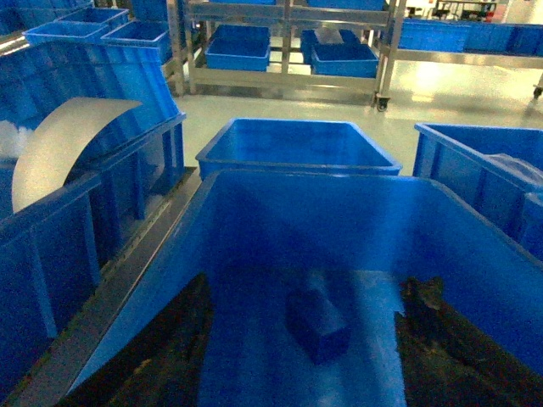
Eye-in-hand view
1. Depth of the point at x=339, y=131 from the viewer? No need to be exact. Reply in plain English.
The depth is 86 centimetres.
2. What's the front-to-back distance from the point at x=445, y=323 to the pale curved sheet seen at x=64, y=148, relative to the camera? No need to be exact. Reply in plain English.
Depth difference is 33 centimetres.
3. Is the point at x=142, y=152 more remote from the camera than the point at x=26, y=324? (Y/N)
Y
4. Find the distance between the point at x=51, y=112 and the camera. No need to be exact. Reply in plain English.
About 47 centimetres from the camera.
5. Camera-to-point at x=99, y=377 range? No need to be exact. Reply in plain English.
I'd say 7 centimetres.
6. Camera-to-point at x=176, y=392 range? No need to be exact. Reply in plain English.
The point at x=176, y=392 sits about 7 centimetres away.
